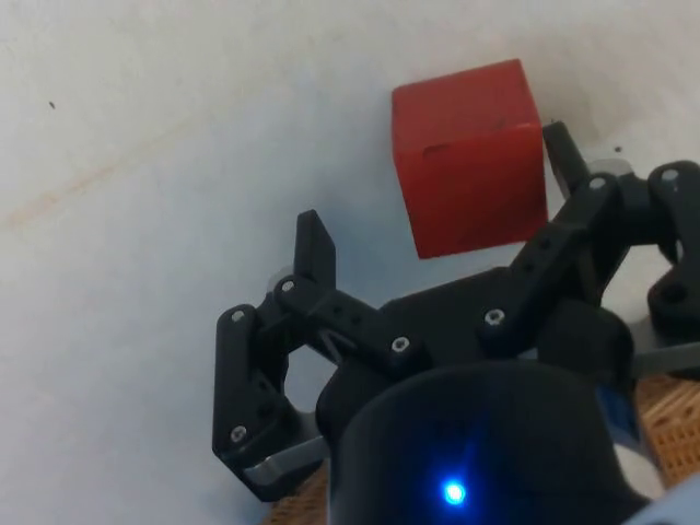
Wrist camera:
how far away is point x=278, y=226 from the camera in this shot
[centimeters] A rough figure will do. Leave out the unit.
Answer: 30
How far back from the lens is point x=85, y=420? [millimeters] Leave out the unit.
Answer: 411
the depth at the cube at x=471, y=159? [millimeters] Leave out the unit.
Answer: 217
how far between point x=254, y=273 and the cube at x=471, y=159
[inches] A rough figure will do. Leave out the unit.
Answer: 6
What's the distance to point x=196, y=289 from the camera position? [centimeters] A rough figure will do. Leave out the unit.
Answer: 33
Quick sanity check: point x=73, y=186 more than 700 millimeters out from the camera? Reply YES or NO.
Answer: NO
